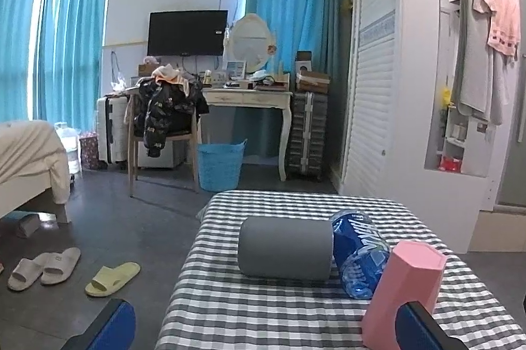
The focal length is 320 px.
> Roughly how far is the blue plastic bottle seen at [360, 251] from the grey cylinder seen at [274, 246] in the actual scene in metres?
0.091 metres
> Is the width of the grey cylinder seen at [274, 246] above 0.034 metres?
yes
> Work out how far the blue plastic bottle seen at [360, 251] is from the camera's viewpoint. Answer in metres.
0.316 metres
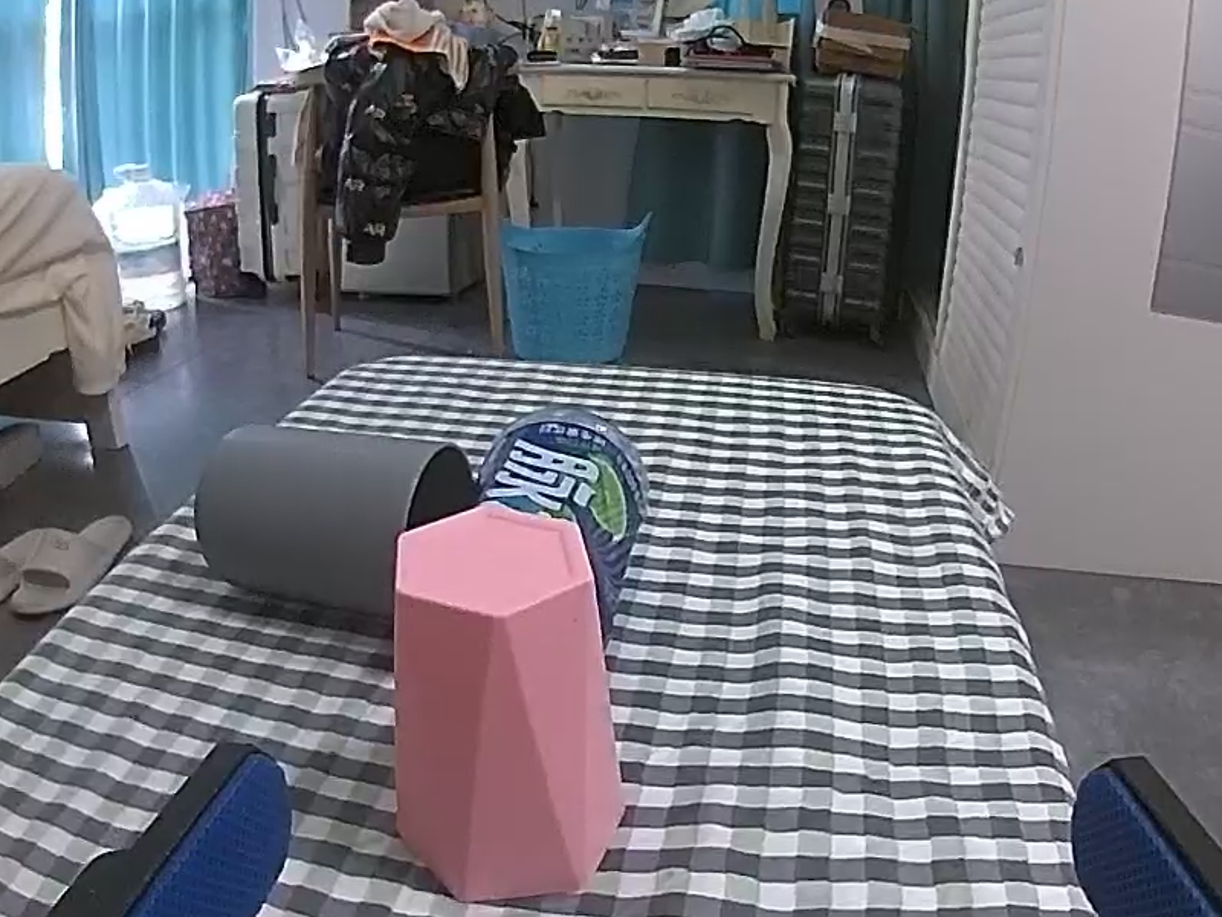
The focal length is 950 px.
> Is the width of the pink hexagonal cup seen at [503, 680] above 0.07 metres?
no
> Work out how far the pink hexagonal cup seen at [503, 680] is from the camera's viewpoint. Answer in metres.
0.215 metres
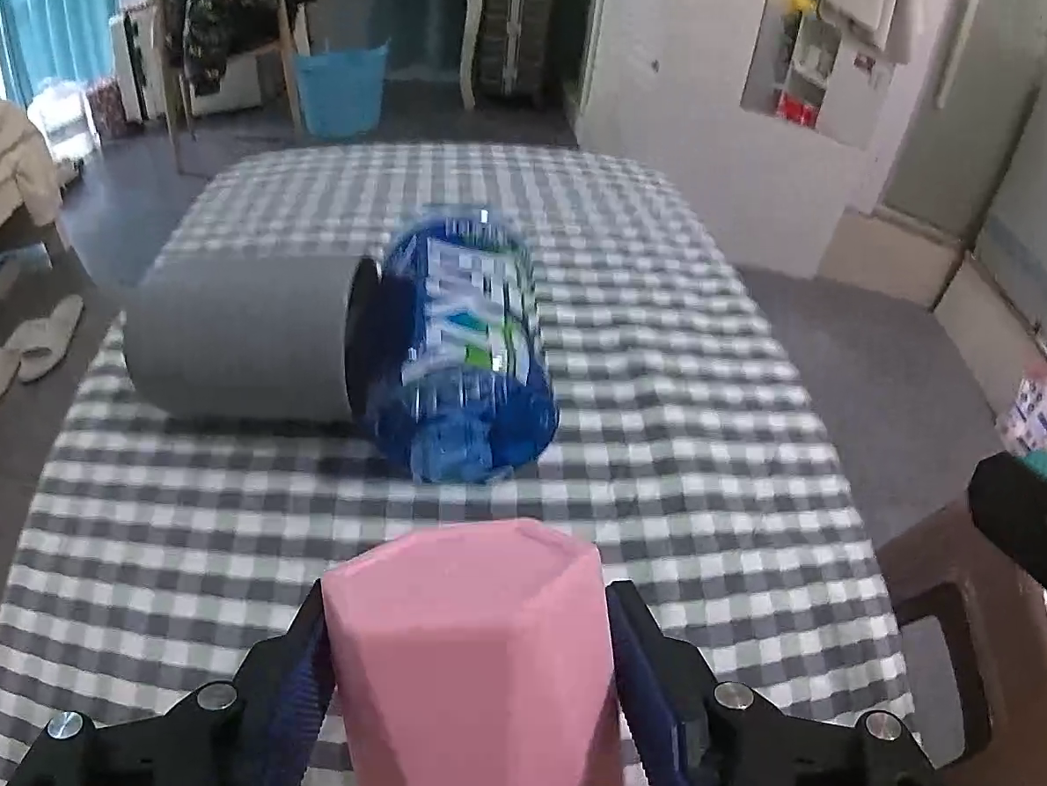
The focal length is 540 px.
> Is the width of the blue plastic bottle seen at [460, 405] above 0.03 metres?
yes
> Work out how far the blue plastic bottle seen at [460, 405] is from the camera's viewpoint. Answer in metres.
0.181 metres
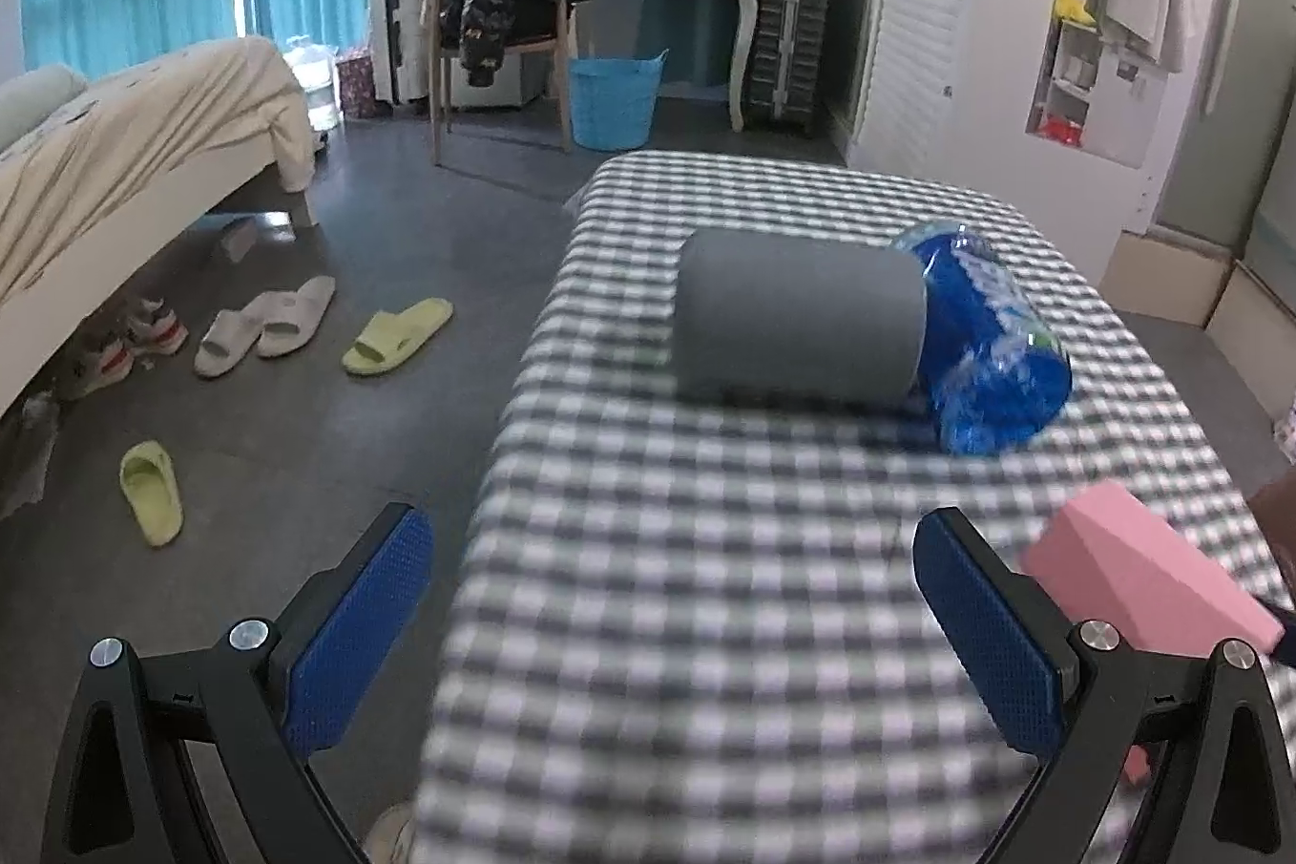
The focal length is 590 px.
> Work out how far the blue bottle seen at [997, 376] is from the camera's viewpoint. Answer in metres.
0.211 metres
